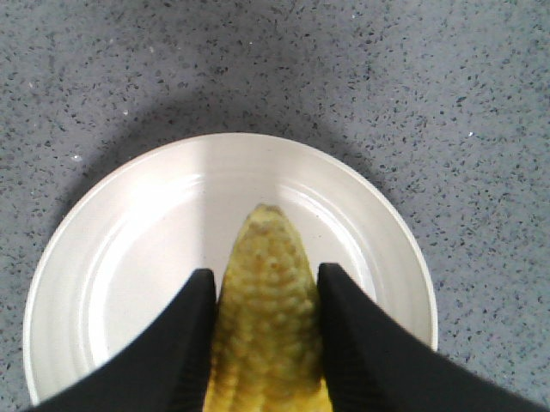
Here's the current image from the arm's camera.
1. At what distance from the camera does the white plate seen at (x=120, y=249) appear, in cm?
21.7 centimetres
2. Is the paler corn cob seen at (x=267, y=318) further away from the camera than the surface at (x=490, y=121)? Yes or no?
no
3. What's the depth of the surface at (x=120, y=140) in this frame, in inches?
8.9 inches
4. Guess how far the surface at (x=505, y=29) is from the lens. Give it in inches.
9.3 inches
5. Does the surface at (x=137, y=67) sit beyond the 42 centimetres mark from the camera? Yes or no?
no
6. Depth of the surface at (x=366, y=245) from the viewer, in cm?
21.8 centimetres
